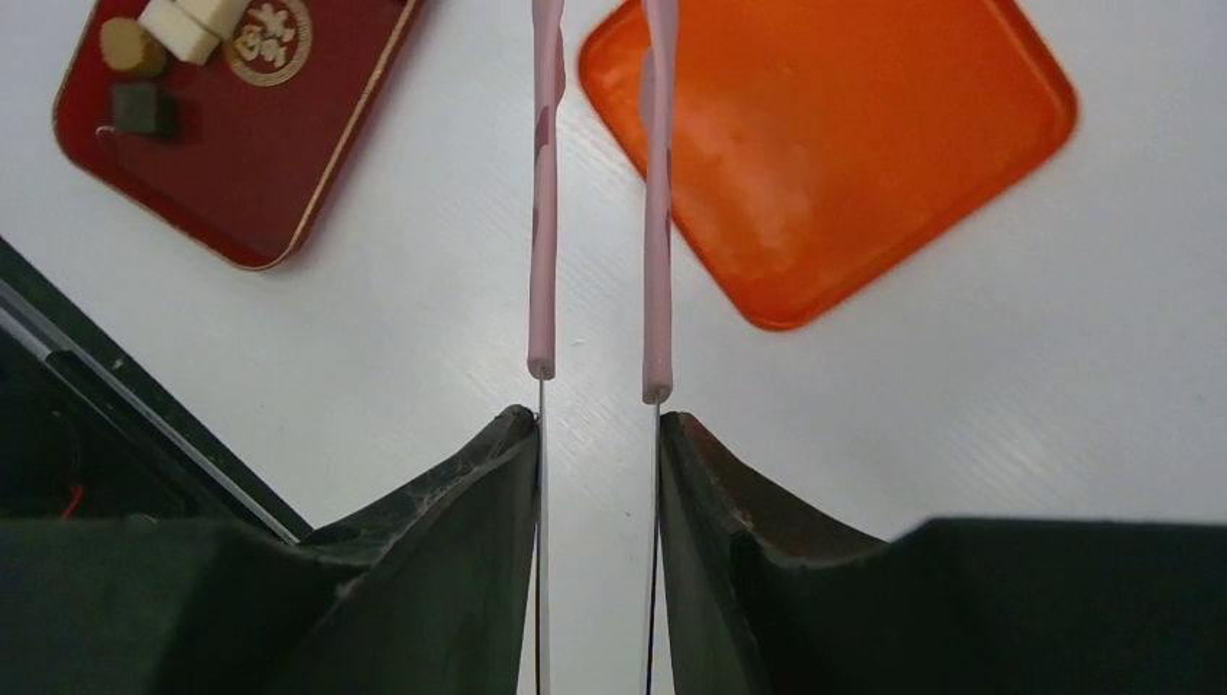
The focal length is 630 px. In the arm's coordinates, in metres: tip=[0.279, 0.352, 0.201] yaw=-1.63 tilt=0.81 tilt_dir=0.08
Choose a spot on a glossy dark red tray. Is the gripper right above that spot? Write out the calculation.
Glossy dark red tray: at (232, 180)
Spot straight below the gripper: (655, 354)
Gap right in the image ≈ -0.247 m
Gap up in the image ≈ 0.098 m
Image right, in the arm's axes = (cos(yaw), sin(yaw)) = (cos(-1.63), sin(-1.63)) = (-0.059, -0.998)
Image up, in the arm's axes = (-sin(yaw), cos(yaw)) = (0.998, -0.059)
Move = gap right × image right + gap up × image up = -0.247 × (-0.059, -0.998) + 0.098 × (0.998, -0.059) = (0.112, 0.241) m
New position = tip + move = (0.279, 0.352) + (0.112, 0.241) = (0.391, 0.593) m
Distance to move = √(0.112² + 0.241²) = 0.266 m
Lined up (within 0.02 m)? 0.266 ≥ 0.02, so no
